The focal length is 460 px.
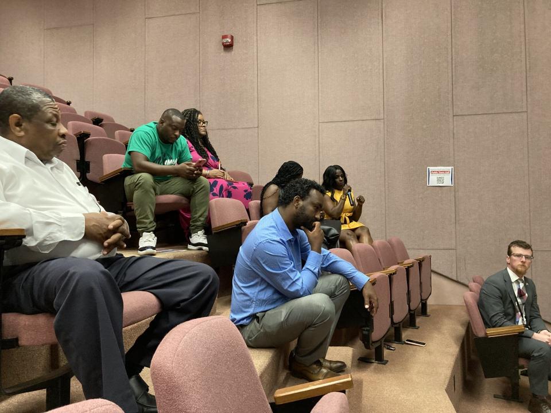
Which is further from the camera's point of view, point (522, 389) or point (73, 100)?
point (73, 100)

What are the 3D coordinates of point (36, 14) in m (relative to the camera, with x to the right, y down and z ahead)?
(-2.27, -1.83, 4.38)

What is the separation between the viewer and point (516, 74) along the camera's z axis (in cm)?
350

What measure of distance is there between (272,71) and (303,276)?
2.76 meters

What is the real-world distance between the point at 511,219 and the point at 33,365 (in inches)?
130

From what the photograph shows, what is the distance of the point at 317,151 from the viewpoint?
12.4 feet

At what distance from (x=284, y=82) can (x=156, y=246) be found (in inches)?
78.4

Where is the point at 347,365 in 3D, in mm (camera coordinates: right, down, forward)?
(259, 571, 1657)

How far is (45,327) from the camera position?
0.93 meters

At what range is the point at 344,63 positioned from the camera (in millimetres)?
3773

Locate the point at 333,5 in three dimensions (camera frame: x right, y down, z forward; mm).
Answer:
(480, -1658, 3795)

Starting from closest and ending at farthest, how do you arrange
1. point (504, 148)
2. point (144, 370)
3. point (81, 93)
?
point (144, 370)
point (504, 148)
point (81, 93)

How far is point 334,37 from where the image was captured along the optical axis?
379 centimetres

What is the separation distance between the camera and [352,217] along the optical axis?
317 centimetres

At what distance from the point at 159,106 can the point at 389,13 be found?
2.09 meters

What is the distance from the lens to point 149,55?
411 centimetres

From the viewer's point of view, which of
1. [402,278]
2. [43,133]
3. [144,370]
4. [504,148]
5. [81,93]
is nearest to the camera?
[43,133]

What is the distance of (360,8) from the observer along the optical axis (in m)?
3.76

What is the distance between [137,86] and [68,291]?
357cm

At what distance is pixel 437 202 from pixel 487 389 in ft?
4.61

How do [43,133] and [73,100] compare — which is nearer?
[43,133]

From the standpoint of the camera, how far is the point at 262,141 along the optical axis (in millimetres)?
3881

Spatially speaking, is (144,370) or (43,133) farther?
(144,370)
